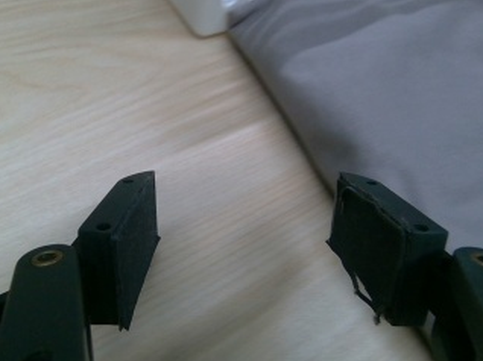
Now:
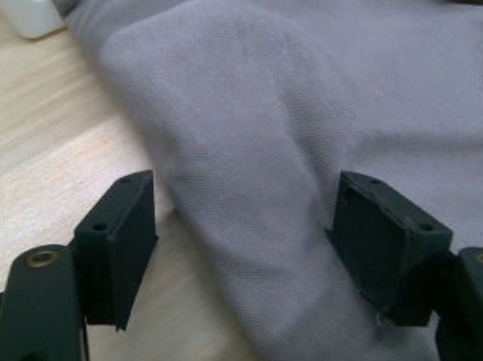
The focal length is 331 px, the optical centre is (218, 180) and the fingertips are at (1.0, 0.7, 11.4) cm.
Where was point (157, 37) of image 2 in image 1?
[342, 62]
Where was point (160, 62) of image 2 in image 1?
[344, 83]
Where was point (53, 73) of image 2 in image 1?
[220, 69]
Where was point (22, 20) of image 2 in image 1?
[198, 19]
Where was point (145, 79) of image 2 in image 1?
[328, 95]
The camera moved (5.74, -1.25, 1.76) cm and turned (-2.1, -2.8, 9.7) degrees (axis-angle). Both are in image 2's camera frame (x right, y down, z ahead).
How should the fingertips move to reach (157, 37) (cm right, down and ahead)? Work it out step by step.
Match in image 1: (342, 62)
Lens distortion: small
Corrected for the turn = (342, 62) rotated by (2.1, 2.8, -9.7) degrees = (339, 24)
Shift in x = 339 - 157 = 182 px
Pixels from centre = 339 - 218 = 121 px
Depth = (focal length × move right - pixels from centre × move ahead) / shift = (331 × 5.74 - 121 × 1.76) / 182 = (1899.94 - 212.96) / 182 = 1686.98 / 182 = 9.3 cm
Right of the camera = (x - centre x) × depth / focal length = (157 - 218) × 9.3 / 331 = -1.7 cm
Down from the camera = (y - centre y) × depth / focal length = (37 - 180) × 9.3 / 331 = -4.0 cm
Offset = (right, down, depth) - fingertips = (-1.7, -4.0, 9.3) - (1.0, 0.7, 11.4) = (-2.7, -4.7, -2.1) cm
Would the fingertips close on that exact spot? no
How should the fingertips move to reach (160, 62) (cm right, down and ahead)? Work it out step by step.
Match in image 1: (344, 83)
Lens distortion: small
Corrected for the turn = (344, 83) rotated by (2.1, 2.8, -9.7) degrees = (345, 46)
Shift in x = 345 - 160 = 185 px
Pixels from centre = 345 - 218 = 127 px
Depth = (focal length × move right - pixels from centre × move ahead) / shift = (331 × 5.74 - 127 × 1.76) / 185 = (1899.94 - 223.52) / 185 = 1676.42 / 185 = 9.1 cm
Right of the camera = (x - centre x) × depth / focal length = (160 - 218) × 9.1 / 331 = -1.6 cm
Down from the camera = (y - centre y) × depth / focal length = (62 - 180) × 9.1 / 331 = -3.2 cm
Offset = (right, down, depth) - fingertips = (-1.6, -3.2, 9.1) - (1.0, 0.7, 11.4) = (-2.6, -3.9, -2.3) cm
Would the fingertips close on that exact spot? no
